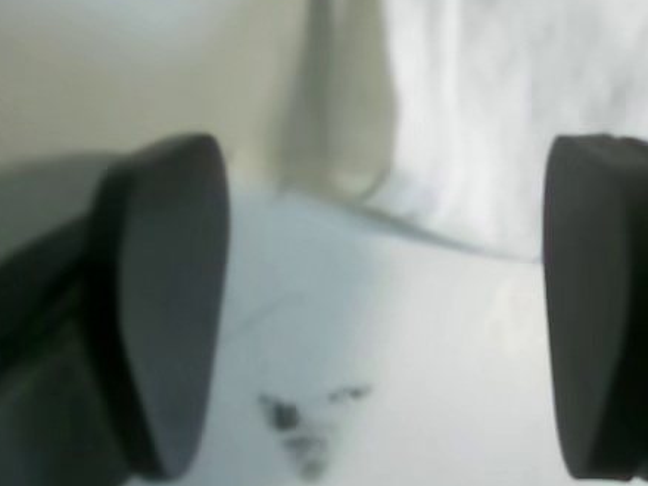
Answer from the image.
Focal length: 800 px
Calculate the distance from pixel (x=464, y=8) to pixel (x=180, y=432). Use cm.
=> 9.0 centimetres
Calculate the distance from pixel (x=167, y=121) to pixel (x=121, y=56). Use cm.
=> 1.1 centimetres
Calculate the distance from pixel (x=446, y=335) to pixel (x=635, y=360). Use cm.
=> 5.3 centimetres
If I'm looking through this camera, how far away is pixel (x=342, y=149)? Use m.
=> 0.128 metres
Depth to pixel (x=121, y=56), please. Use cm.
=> 11.9 centimetres
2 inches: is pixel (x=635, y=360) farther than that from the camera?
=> Yes
